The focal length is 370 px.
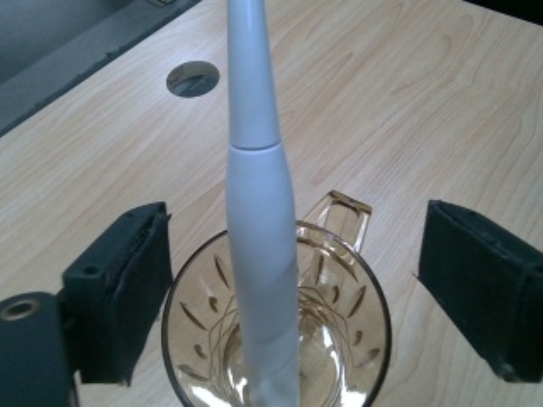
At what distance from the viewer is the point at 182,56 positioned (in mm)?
352

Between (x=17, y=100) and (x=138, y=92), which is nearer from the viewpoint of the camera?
(x=138, y=92)

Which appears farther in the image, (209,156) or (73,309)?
(209,156)

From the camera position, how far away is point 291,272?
12.6 centimetres

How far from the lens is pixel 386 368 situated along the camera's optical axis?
0.115m

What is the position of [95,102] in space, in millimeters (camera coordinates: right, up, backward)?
(-158, 91, -324)

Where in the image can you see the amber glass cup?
(340,331)

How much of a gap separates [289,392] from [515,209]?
0.201 m

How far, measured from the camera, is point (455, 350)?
208 millimetres

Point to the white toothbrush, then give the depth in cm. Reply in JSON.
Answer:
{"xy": [260, 211], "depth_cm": 11.1}

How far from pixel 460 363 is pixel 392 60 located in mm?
254

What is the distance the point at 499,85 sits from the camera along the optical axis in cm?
31.4

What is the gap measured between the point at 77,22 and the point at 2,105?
458 millimetres

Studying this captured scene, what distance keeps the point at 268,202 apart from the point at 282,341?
59mm

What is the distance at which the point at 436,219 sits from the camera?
3.68 inches

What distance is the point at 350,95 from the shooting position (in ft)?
1.032

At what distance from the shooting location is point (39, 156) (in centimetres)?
29.4

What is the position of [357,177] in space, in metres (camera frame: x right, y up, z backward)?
(0.062, 0.019, -0.272)

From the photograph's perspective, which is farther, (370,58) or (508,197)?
(370,58)
